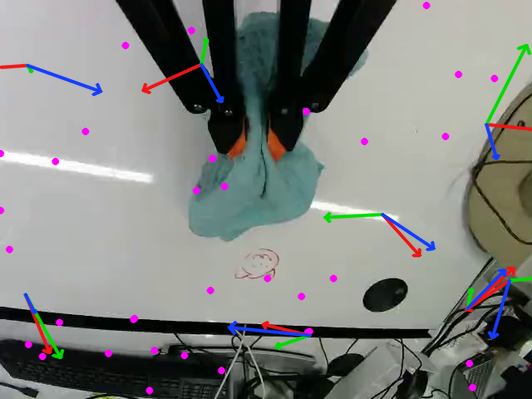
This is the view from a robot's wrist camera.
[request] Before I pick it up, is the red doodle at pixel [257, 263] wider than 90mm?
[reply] No
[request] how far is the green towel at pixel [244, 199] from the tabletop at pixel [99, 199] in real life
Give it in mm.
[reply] Approx. 235mm
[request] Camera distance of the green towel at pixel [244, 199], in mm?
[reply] Approx. 150mm
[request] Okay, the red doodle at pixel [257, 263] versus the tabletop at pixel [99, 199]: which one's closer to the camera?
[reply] The tabletop
